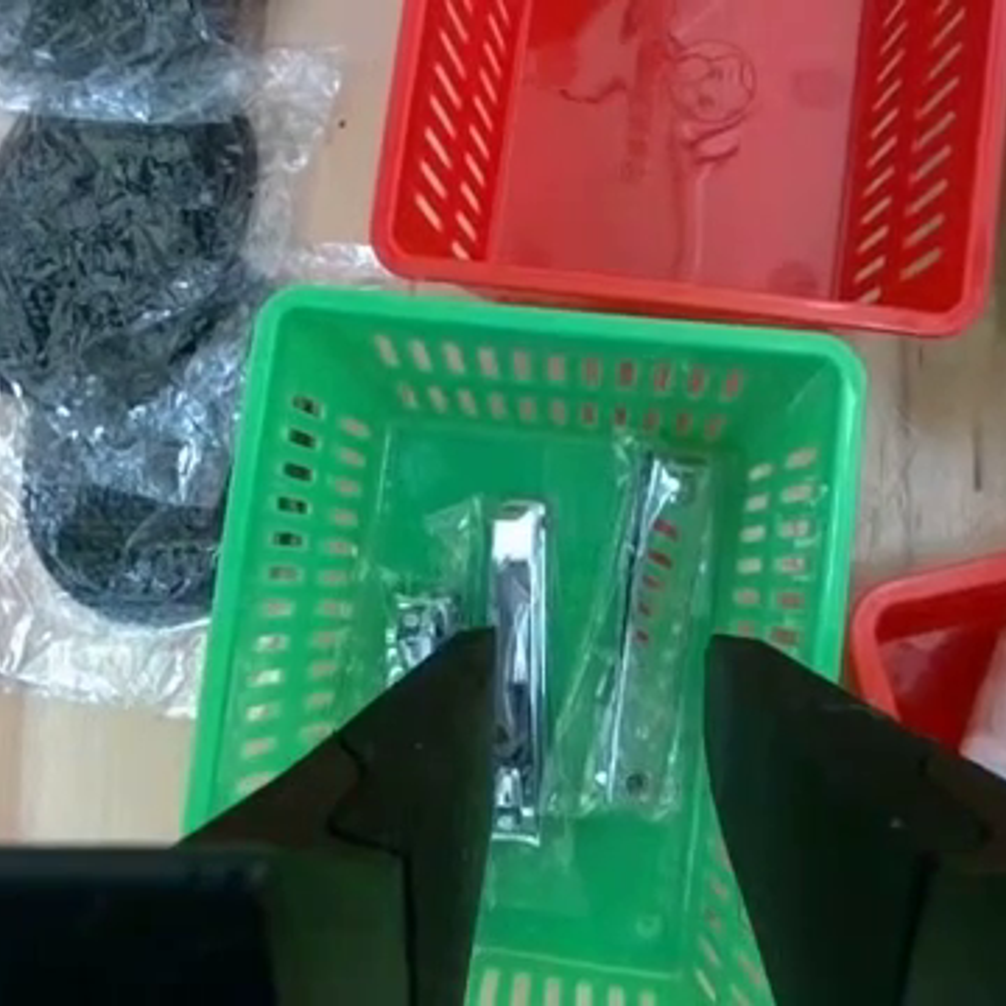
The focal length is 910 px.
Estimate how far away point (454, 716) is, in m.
0.081
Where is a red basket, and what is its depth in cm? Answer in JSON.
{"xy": [716, 157], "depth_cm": 22.4}
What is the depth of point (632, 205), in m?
0.225
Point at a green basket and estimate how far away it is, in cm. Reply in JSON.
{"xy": [431, 403], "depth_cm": 21.1}
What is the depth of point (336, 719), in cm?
21.1
